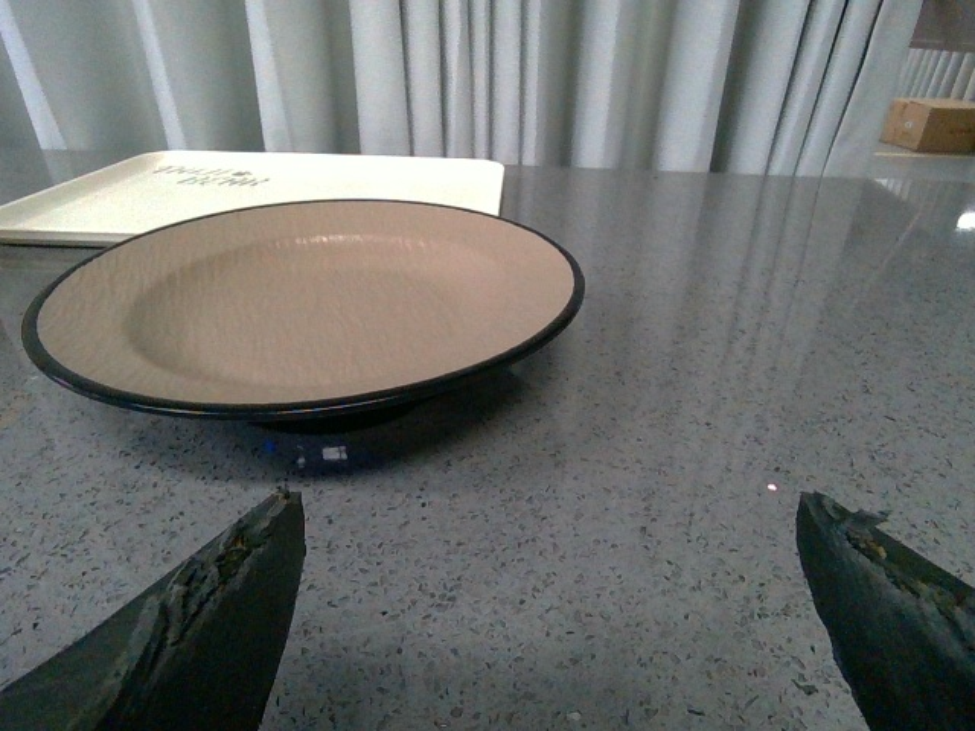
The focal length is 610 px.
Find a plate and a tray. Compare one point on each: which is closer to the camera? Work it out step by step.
Plate: pixel (313, 308), depth ~ 29.7 cm
Tray: pixel (140, 194), depth ~ 55.5 cm
Comparison: 29.7 < 55.5
Closer to the camera: plate
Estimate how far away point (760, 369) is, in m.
0.298
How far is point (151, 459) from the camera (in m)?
0.227
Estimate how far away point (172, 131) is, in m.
0.693
